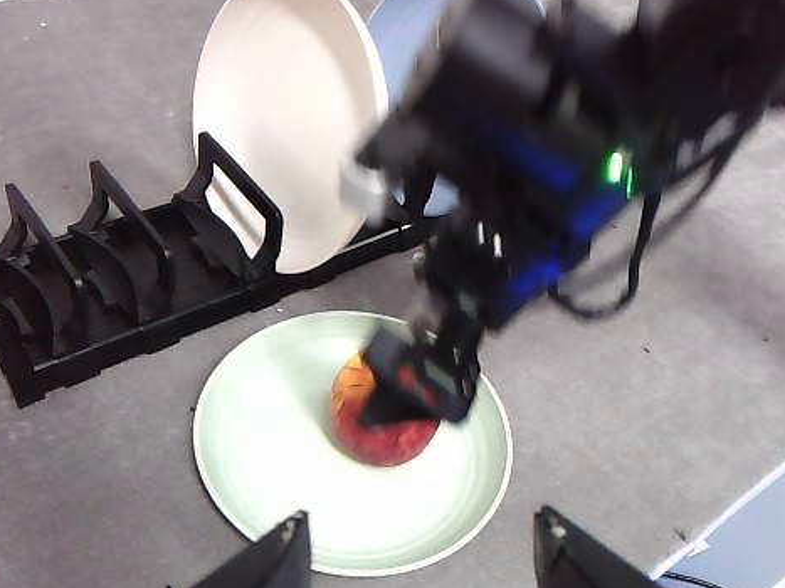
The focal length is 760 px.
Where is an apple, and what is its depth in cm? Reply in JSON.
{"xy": [384, 446], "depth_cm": 46.7}
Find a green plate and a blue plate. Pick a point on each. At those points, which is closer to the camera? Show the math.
Green plate: pixel (384, 521), depth ~ 47.3 cm
Blue plate: pixel (402, 22), depth ~ 63.0 cm
Compare the depths: 47.3 < 63.0
Answer: green plate
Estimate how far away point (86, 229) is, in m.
0.547
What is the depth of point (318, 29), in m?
0.512
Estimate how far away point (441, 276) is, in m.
0.388
